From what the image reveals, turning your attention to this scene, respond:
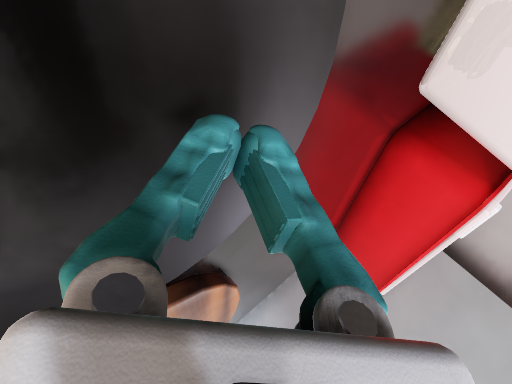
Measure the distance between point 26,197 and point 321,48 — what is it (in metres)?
0.121

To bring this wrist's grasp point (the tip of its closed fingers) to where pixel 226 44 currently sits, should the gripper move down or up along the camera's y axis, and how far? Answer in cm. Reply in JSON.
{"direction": "up", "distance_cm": 3.5}

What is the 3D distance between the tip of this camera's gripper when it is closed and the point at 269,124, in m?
0.054

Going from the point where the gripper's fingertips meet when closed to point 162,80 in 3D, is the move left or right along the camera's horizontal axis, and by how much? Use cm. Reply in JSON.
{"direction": "left", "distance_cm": 2.4}

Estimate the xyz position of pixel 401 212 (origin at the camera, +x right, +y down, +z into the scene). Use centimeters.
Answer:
(20.8, 2.9, 48.2)

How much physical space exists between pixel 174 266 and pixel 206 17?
12.8 centimetres

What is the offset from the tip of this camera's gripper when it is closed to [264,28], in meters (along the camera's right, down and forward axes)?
(0.010, -0.043, 0.004)

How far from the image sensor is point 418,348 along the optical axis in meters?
0.057

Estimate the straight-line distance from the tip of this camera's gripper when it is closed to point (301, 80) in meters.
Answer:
0.053

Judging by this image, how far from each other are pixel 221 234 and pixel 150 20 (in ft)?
0.416

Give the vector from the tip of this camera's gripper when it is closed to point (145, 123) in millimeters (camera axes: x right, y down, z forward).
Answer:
(-32, -7, -3)

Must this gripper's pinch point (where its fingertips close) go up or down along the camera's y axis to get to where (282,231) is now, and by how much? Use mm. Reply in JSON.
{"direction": "down", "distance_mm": 28}

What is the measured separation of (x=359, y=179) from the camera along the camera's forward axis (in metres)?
0.494

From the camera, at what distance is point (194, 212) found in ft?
0.284

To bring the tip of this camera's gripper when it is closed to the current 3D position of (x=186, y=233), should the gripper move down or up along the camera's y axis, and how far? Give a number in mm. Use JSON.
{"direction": "down", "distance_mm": 29}

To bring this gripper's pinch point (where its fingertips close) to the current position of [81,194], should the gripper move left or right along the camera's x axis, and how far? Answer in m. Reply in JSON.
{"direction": "left", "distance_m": 0.055}

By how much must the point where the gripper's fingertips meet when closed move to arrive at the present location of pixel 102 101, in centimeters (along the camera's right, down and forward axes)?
(-3.9, -1.0, -2.1)

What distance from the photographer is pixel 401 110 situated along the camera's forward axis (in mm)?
393

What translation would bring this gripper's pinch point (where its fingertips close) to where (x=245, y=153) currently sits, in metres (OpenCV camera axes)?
(0.004, 0.005, -0.011)

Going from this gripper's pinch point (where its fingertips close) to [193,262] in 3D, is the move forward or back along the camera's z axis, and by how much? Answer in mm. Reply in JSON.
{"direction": "forward", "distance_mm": 71}
